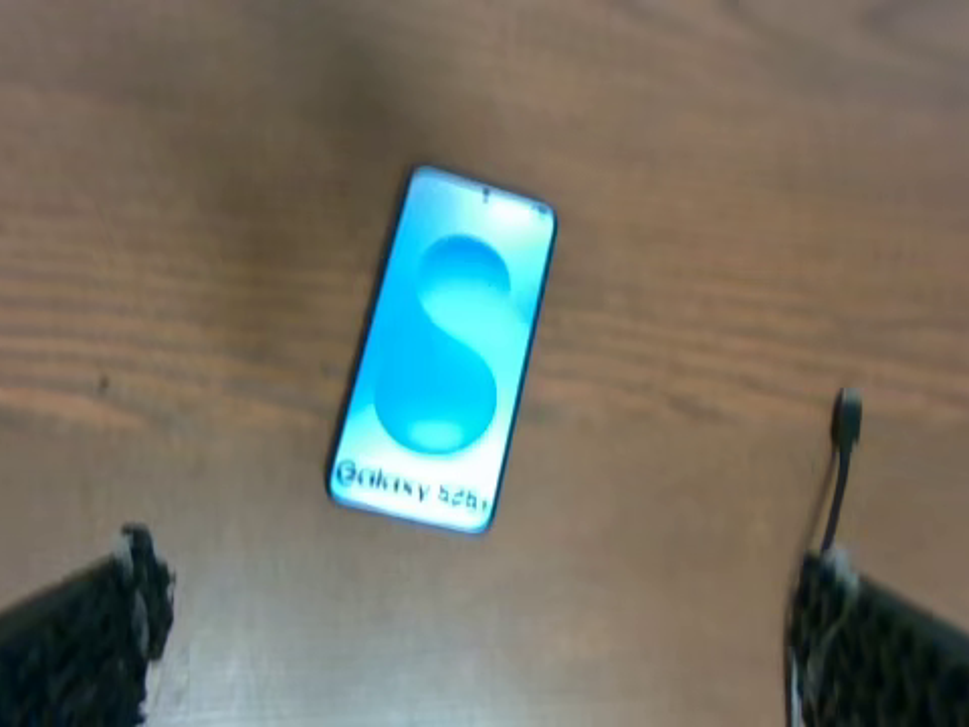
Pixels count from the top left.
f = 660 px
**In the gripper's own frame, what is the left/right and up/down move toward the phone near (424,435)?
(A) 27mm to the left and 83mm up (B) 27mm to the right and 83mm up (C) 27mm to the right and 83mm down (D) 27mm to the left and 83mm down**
(D)

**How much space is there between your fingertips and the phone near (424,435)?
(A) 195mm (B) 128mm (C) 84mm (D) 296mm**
(A)

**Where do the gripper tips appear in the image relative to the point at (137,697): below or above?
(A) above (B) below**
(A)

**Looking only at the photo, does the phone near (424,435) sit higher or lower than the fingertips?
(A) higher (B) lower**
(A)

